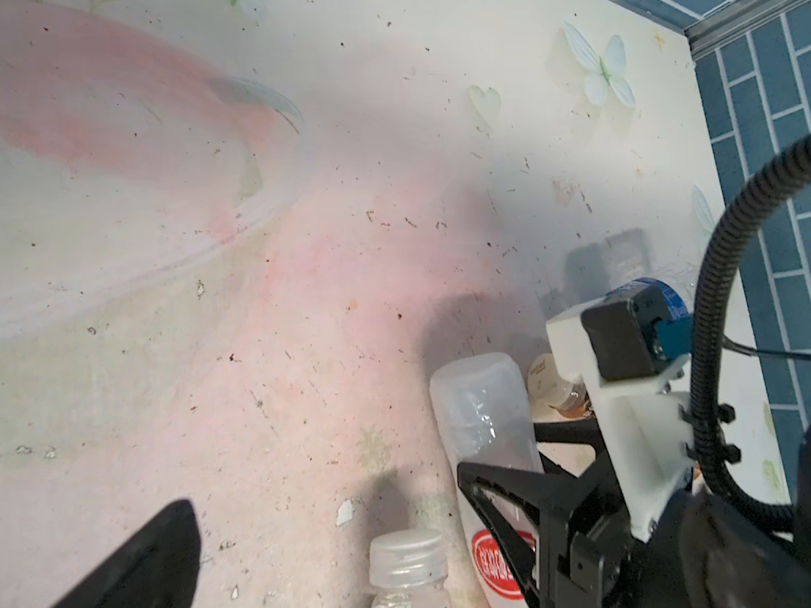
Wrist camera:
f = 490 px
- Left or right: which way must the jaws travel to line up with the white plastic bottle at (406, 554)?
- left
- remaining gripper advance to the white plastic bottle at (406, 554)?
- approx. 98 millimetres
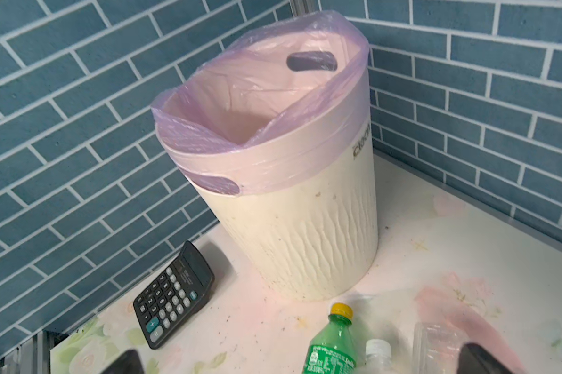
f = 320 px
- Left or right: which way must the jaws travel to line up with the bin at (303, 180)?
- right
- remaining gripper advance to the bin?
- approx. 233 millimetres
